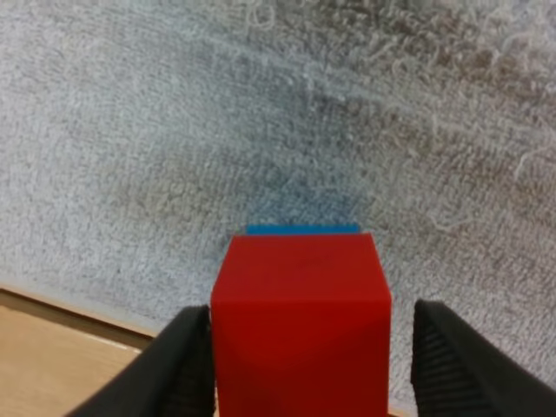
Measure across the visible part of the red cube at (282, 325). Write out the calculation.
Actual size ≈ 4.3 cm
Edge pixels: (212, 325), (389, 325)
Apparent size = 389 − 212 = 177 px
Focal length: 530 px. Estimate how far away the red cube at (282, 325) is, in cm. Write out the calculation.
Distance = focal length × actual size / apparent size = 530 × 4.3 / 177 = 12.9 cm
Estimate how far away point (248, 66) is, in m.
0.17
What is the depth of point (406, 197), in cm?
18.6
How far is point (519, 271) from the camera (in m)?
0.20
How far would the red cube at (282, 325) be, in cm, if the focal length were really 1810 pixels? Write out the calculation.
Distance = focal length × actual size / apparent size = 1810 × 4.3 / 177 = 44.0 cm
